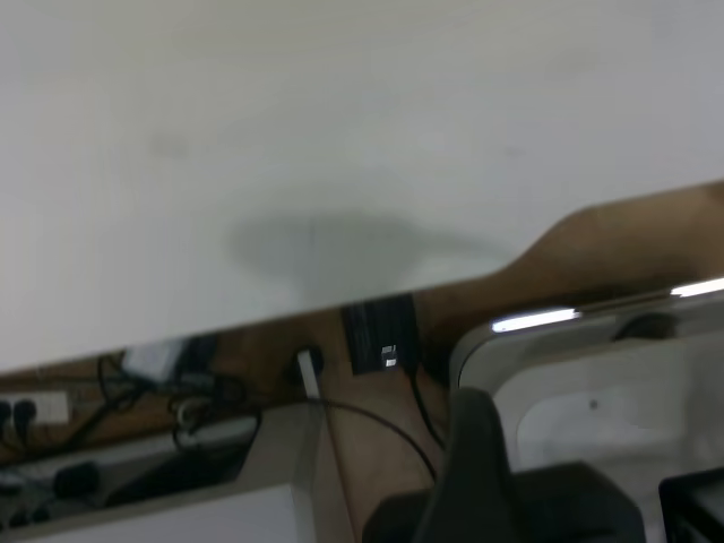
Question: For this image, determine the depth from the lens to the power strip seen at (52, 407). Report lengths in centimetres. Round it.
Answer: 98

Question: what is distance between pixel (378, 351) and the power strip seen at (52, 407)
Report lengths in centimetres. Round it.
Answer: 48

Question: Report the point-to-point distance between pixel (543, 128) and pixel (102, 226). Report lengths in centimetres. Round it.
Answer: 23

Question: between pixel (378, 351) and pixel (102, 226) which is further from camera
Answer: pixel (378, 351)

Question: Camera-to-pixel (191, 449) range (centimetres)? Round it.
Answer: 93

